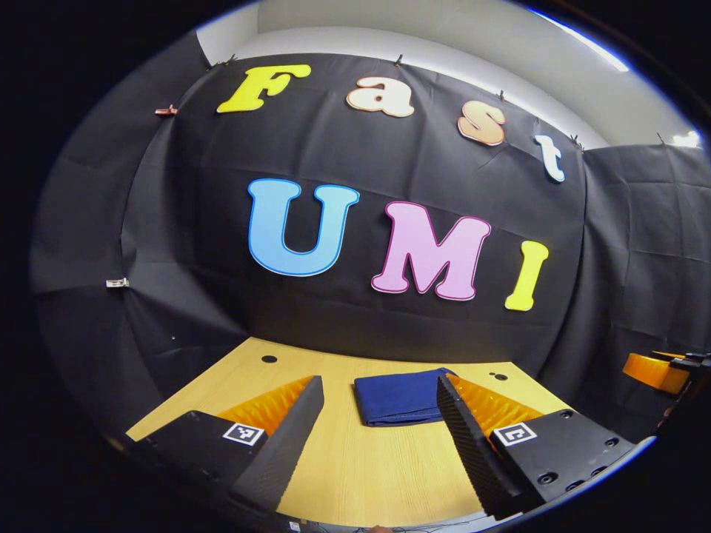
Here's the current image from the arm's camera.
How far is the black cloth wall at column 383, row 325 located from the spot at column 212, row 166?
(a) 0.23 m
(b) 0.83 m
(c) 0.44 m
b
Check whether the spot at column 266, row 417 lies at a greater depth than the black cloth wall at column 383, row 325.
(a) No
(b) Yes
a
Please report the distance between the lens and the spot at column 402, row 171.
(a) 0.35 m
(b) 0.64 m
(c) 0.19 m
b
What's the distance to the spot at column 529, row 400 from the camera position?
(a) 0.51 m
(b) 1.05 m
a
